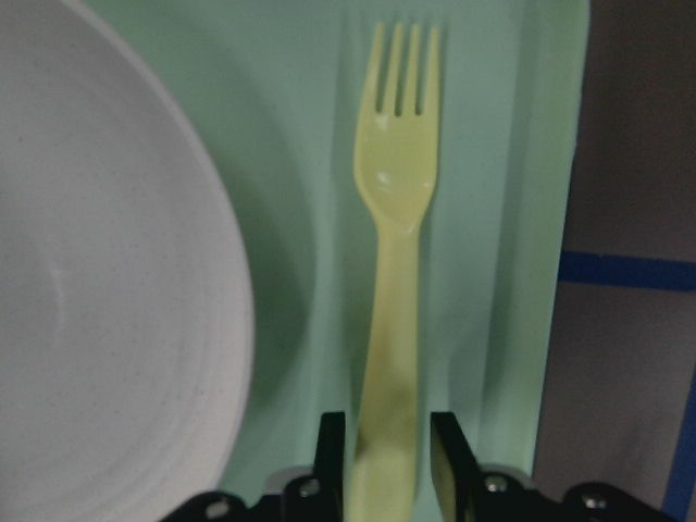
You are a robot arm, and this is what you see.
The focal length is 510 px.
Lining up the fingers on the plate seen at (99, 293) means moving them 0.091 m to the left and 0.048 m up.
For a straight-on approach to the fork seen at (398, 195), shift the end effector 0.003 m to the right and 0.079 m up.
